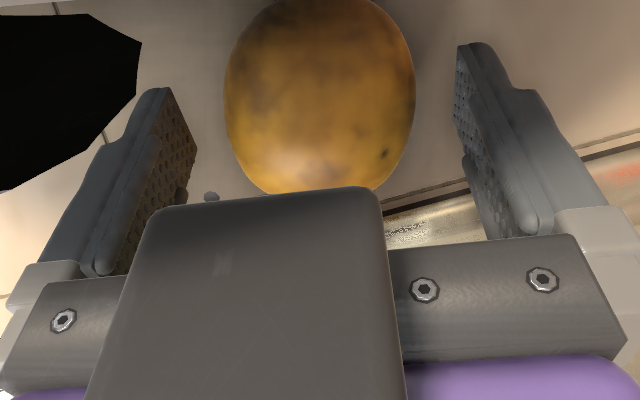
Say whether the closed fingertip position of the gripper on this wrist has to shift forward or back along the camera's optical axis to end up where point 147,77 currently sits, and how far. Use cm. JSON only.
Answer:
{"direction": "forward", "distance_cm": 3.4}

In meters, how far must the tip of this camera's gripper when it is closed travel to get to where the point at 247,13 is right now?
0.056

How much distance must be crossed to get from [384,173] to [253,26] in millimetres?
63

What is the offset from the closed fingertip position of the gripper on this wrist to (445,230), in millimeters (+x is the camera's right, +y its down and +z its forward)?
(54, 47, 30)

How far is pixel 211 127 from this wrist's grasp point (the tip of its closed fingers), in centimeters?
5.8

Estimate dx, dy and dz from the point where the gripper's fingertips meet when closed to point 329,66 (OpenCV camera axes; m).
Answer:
(0.004, -0.005, -0.026)

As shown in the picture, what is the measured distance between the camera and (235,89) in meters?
0.138

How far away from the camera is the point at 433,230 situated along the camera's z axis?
185 millimetres

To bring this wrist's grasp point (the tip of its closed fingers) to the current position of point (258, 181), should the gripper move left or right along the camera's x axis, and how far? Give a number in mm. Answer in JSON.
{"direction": "left", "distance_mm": 19}

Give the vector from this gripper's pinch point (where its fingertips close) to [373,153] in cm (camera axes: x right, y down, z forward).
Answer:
(1.9, 2.0, -1.5)

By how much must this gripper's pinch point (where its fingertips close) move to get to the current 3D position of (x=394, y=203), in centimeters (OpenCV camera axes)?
(3.4, 3.6, 3.5)

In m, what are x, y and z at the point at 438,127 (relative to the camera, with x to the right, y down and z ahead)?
(0.049, -0.030, 0.182)

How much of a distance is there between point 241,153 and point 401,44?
0.061 meters

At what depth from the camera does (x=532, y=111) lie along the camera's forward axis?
0.110 metres

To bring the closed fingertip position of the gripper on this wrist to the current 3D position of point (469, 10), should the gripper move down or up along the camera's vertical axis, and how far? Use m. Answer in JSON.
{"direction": "up", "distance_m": 0.040}

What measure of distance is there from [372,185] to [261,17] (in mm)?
65

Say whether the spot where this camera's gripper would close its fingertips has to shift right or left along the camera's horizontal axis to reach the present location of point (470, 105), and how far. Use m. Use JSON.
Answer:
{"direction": "right", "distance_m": 0.043}

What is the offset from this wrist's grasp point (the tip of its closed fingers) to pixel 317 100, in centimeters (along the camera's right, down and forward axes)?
(0.1, 0.5, -2.4)

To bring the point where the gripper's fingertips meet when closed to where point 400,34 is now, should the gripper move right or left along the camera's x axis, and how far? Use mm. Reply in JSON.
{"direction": "right", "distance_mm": 27}

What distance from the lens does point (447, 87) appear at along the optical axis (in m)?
0.179
